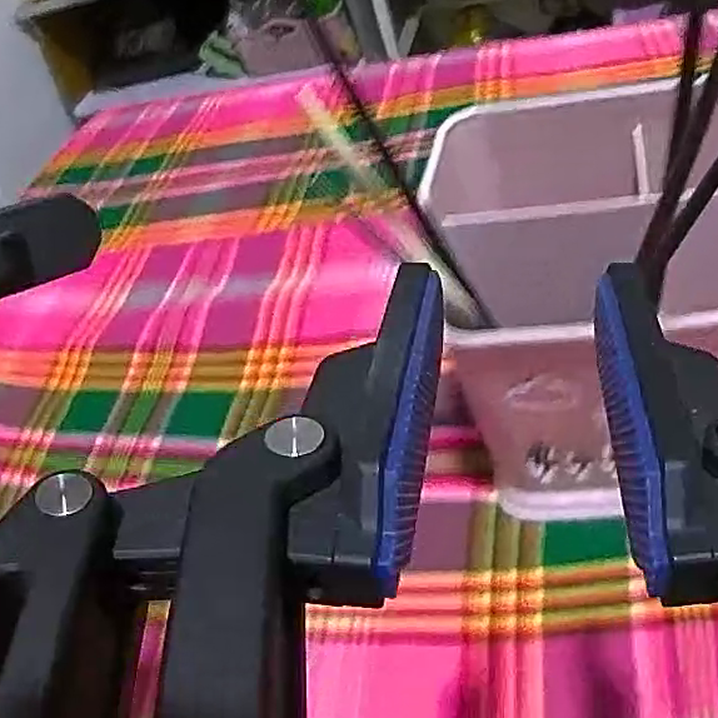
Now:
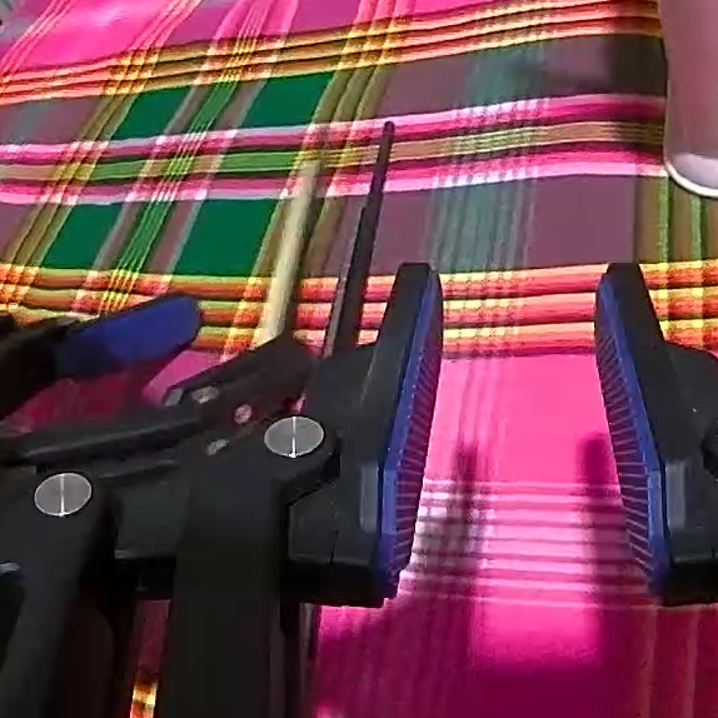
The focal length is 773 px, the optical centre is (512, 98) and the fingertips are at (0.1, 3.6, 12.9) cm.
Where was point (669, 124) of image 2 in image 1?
[495, 468]
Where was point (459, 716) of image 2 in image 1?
out of view
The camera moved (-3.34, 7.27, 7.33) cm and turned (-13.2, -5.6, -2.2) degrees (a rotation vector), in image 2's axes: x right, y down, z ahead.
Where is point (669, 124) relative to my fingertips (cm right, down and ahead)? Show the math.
Match in image 1: (495, 468)
Lens distortion: too large to triangulate
Estimated depth: about 25.2 cm
Right of the camera = (x - centre x) * depth / focal length = (669 - 512) * 25.2 / 773 = 5.1 cm
Down from the camera = (y - centre y) * depth / focal length = (124 - 98) * 25.2 / 773 = 0.8 cm
From the fingertips = (right, down, depth) - fingertips = (5.1, 0.8, 25.2) - (0.1, 3.6, 12.9) = (5.0, -2.8, 12.3) cm
Between the fingers? no
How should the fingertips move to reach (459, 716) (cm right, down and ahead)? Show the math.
Match in image 1: out of view, so can't triangulate
Estimated depth: about 13.8 cm
Right of the camera: about -1.2 cm
Down from the camera: about 14.5 cm
From the fingertips = (right, down, depth) - fingertips = (-1.2, 14.5, 13.8) - (0.1, 3.6, 12.9) = (-1.3, 10.9, 0.9) cm
Between the fingers? no
